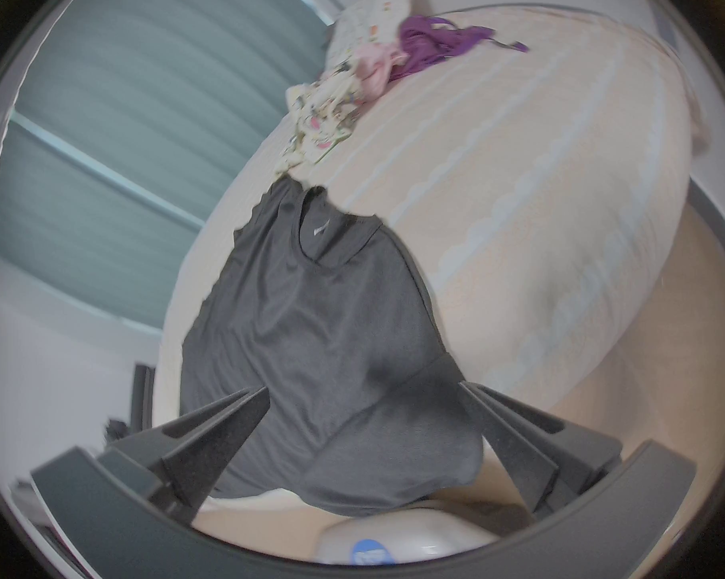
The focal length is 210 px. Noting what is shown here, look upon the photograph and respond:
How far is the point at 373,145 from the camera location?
0.831 feet

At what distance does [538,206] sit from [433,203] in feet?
0.276

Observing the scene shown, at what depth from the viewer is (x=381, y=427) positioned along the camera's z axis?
0.121 m

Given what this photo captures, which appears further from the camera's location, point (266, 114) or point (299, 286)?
point (266, 114)

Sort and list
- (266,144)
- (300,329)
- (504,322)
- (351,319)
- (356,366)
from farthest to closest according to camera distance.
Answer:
(266,144) > (300,329) > (351,319) > (356,366) > (504,322)

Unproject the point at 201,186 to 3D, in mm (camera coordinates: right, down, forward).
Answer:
(-1207, -770, 1189)

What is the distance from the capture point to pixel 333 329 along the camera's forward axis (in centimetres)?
17.5

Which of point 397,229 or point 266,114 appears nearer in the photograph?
point 397,229

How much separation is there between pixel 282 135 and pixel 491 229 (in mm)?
889

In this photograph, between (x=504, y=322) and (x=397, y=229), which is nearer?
(x=504, y=322)

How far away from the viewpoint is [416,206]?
17.7 cm

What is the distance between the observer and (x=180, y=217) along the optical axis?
1243 millimetres

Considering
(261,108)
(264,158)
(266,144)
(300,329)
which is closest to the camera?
(300,329)

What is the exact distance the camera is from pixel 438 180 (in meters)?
0.171

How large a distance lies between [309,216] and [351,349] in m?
0.186

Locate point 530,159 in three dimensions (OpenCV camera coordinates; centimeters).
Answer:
(14.1, -10.7, 12.3)

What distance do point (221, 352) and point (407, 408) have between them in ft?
1.035

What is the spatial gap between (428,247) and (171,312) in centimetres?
128.6

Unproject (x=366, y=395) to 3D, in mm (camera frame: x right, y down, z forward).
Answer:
(3, 74, 134)

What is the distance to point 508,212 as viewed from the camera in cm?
12.7

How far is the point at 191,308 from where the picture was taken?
546 millimetres

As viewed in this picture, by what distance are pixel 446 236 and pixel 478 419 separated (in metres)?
0.125

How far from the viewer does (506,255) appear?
0.395 ft
